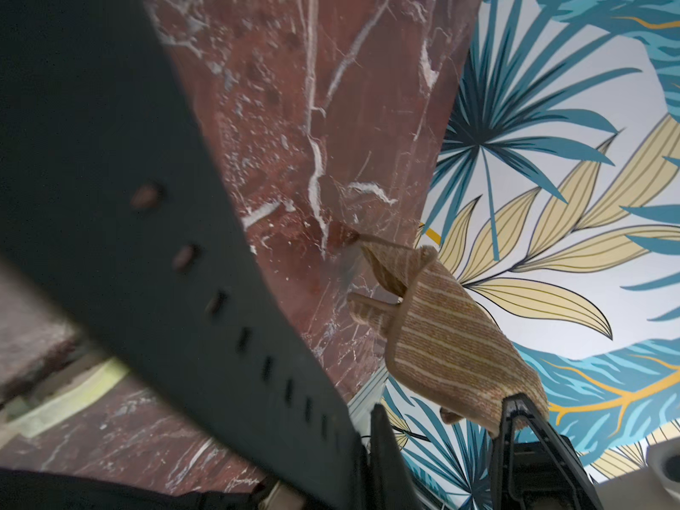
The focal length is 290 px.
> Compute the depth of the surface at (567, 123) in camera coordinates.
around 41.5 centimetres
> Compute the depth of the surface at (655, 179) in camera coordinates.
around 36.6 centimetres
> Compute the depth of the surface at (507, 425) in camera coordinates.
around 19.6 centimetres
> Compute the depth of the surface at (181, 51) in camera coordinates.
around 14.0 centimetres
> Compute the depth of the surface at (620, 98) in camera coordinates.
around 37.5 centimetres
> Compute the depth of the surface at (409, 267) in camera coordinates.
around 24.9 centimetres
